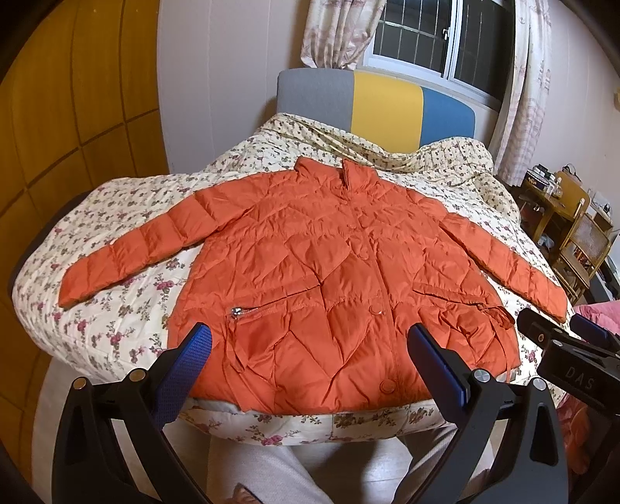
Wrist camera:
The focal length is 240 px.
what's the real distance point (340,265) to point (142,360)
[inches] 11.8 inches.
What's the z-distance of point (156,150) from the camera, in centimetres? 137.4 centimetres.
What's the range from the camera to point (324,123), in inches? 41.2 inches.
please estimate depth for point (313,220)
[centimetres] 39.3 centimetres.
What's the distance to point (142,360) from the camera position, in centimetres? 23.7 centimetres.
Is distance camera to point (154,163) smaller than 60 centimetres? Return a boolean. False
